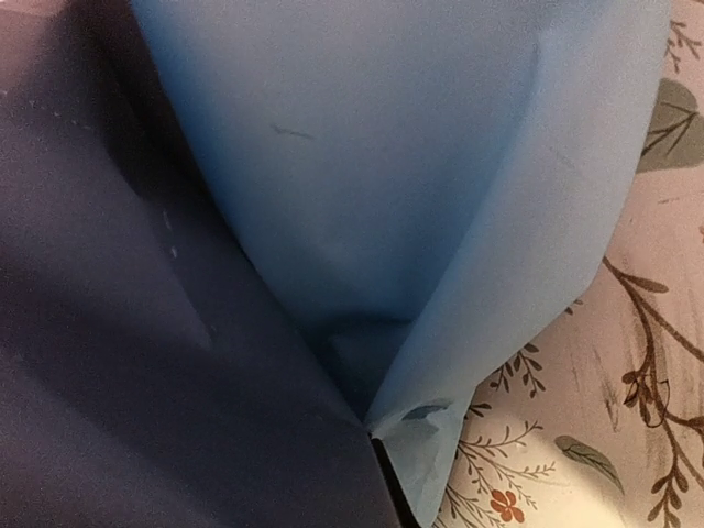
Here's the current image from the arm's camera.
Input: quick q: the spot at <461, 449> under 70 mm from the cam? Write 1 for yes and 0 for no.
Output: 0
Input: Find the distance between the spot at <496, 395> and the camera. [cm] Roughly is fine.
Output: Roughly 10 cm from the viewpoint.
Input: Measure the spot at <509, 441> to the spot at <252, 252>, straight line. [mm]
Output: Roughly 91 mm.
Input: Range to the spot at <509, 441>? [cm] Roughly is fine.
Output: The spot at <509, 441> sits about 10 cm away.
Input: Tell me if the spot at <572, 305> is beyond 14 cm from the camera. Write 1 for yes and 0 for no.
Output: 0
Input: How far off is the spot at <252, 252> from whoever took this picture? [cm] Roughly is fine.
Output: Its depth is about 9 cm.
